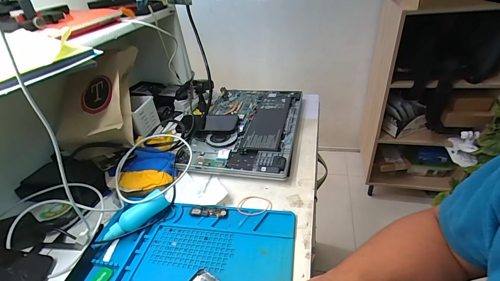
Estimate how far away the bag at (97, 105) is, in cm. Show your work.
Edge pixels: (129, 46), (129, 145)
Real size ≈ 22.7 cm
Size in pixels = 145 − 46 = 99 px
Focal length ≈ 260 px
Depth = focal length × real size / size in pixels = 260 × 22.7 / 99 = 59.6 cm
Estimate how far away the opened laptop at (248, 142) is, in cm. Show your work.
Edge pixels: (188, 141), (294, 141)
Real size ≈ 26.7 cm
Size in pixels = 294 − 188 = 106 px
Depth = focal length × real size / size in pixels = 260 × 26.7 / 106 = 65.5 cm
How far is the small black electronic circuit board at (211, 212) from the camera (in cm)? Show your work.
Edge pixels: (190, 210), (227, 213)
Real size ≈ 6.6 cm
Size in pixels = √((227 − 190)² + (213 − 210)²) = 37 px
Depth = focal length × real size / size in pixels = 260 × 6.6 / 37 = 46.4 cm
